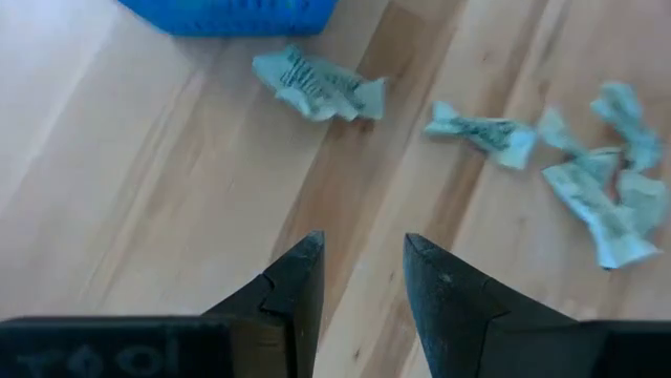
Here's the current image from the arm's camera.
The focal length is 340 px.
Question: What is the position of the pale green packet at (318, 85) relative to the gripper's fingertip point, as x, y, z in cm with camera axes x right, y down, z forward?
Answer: (-2.0, -7.4, 6.7)

